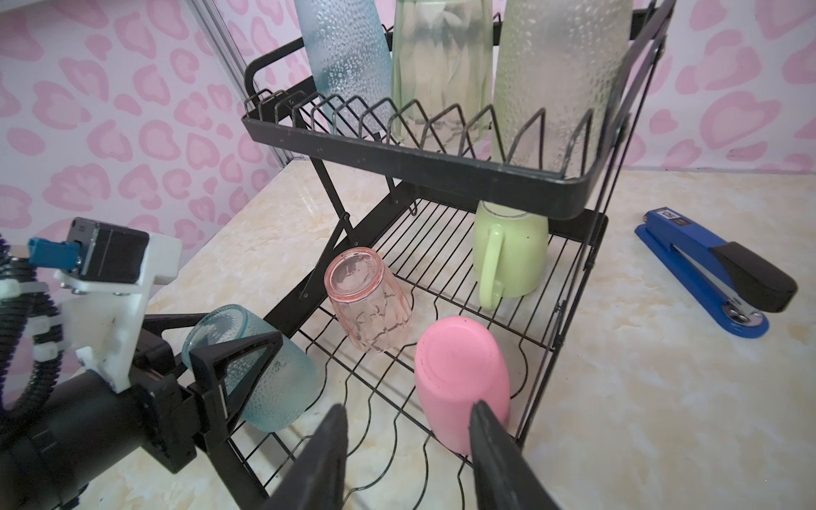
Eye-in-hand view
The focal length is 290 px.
1. To stack the translucent blue cup at pixel (284, 394) on top of the green cup at pixel (511, 232), which way across the picture must the translucent blue cup at pixel (284, 394) be moved, right or left?
Right
2. If the gripper was sweeping rightward in the camera view to line up with the green cup at pixel (511, 232) and stopped now, which describes its error, stopped short or overshot?
Stopped short
3. A caption banner slides in from one edge of the photo. From which edge, top or bottom, must it come to cover the translucent blue cup at pixel (284, 394) before the green cup at pixel (511, 232)?
Bottom
4. Would pulling the solid pink cup at pixel (460, 369) toward the translucent blue cup at pixel (284, 394) mean dragging it to the left in the image?
Yes
